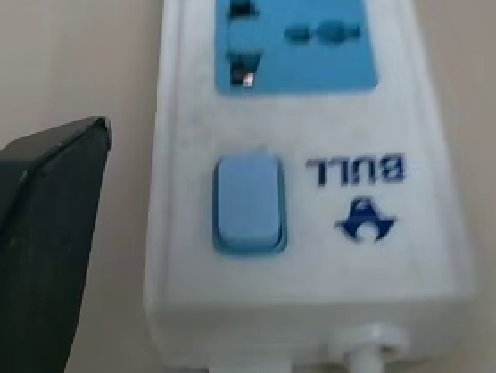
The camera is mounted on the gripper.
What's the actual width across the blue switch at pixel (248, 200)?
0.012m
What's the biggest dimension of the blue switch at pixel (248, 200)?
0.017m
